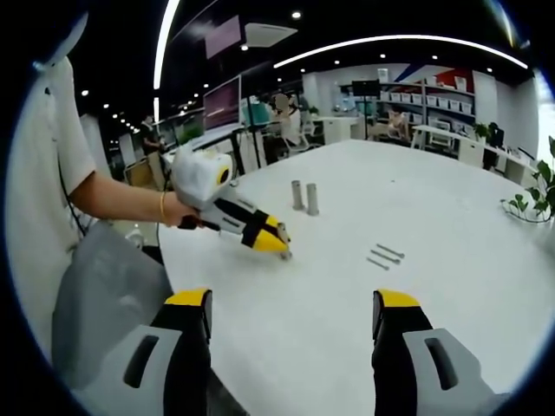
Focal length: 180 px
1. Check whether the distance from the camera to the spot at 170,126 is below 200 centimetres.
no
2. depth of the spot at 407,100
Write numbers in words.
three hundred forty-nine centimetres
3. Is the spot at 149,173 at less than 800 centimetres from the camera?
yes
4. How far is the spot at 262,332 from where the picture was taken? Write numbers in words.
eighteen centimetres
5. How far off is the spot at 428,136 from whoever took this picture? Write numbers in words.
two hundred eighty-seven centimetres
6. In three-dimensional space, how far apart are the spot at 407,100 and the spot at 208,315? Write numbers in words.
five hundred sixty-four centimetres
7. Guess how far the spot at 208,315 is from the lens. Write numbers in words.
twelve centimetres
